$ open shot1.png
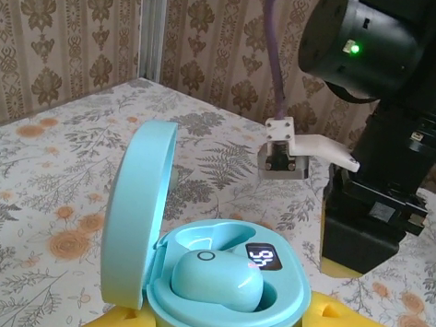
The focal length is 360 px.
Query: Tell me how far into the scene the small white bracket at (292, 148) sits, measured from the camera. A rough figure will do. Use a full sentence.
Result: Relative to the camera, the small white bracket at (292, 148) sits at a depth of 0.27 m.
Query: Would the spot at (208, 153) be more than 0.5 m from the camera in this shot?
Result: Yes
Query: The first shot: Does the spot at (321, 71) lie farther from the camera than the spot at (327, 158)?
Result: No
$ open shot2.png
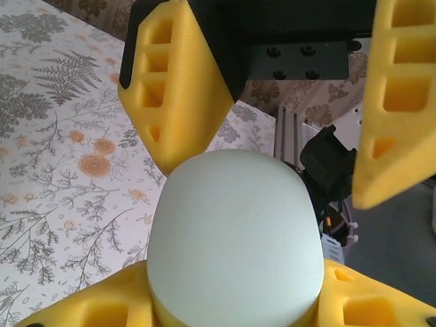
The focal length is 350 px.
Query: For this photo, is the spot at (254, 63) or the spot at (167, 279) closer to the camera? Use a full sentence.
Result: Weighing the spot at (254, 63) against the spot at (167, 279) for camera distance, the nearer is the spot at (167, 279).
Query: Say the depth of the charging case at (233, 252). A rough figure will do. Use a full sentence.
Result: From the viewpoint of this photo, the charging case at (233, 252) is 0.07 m away.
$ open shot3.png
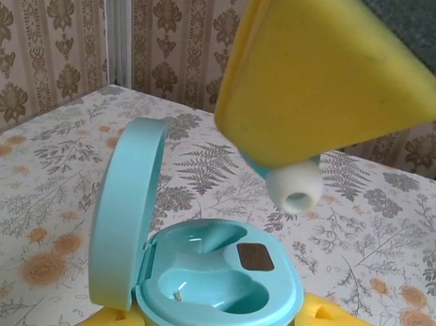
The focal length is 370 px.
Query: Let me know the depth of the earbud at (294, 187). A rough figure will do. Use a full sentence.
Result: In camera coordinates, the earbud at (294, 187) has a depth of 0.07 m.
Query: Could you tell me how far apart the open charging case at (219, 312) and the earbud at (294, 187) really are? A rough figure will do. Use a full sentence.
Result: The actual distance between the open charging case at (219, 312) and the earbud at (294, 187) is close to 0.03 m.
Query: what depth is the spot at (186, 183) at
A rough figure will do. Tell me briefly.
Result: The depth of the spot at (186, 183) is 0.55 m.
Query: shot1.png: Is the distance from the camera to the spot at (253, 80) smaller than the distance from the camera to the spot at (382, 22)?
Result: No
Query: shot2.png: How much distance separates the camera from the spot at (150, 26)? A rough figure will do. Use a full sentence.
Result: Seen from the camera, the spot at (150, 26) lies at a depth of 0.13 m.
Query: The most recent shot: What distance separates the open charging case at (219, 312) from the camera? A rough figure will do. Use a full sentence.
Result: The range from the camera to the open charging case at (219, 312) is 0.07 m.
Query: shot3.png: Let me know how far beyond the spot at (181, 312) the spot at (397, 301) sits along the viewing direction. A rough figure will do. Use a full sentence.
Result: From the viewpoint, the spot at (397, 301) is farther than the spot at (181, 312) by approximately 0.33 m.
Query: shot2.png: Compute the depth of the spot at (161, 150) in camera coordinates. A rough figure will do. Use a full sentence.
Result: The range from the camera to the spot at (161, 150) is 0.12 m.
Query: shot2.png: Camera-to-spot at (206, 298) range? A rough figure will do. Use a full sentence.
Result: From the lens, the spot at (206, 298) is about 0.07 m away.
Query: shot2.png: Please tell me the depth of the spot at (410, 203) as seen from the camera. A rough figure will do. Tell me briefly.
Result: The spot at (410, 203) sits 0.74 m from the camera.
